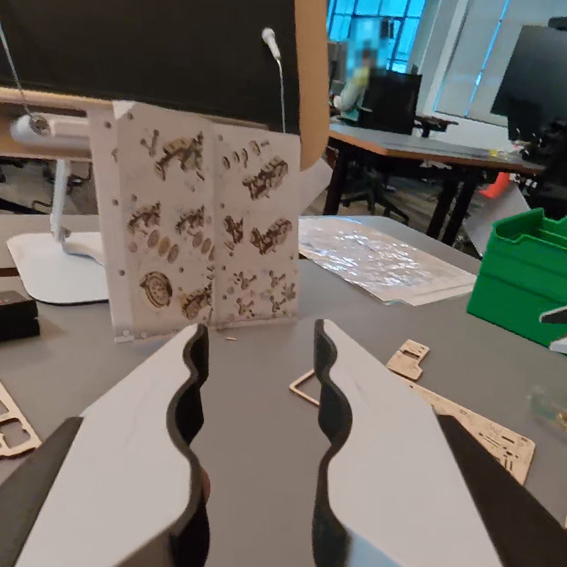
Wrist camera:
Pixel 458,467 is how far from the camera, in cm? Leave out the unit.
8
Tell me how far into the scene the folded instruction sheet located at 202,227 sits, measured from the camera. [cm] Leave out the unit.
37
How much more distant from the viewpoint is pixel 479,332 than pixel 182,472, in cm? Leave out the unit.
42
For this image, determine the depth of pixel 549,157. [cm] Leave out the unit.
333
am i right that pixel 79,241 is further from camera than pixel 363,395
yes
How far from the camera would you say pixel 223,7 is, in cm? Leave out the unit.
40
Q: distance between the folded instruction sheet located at 202,227 and pixel 182,472, in cm? Leave out the unit.
30
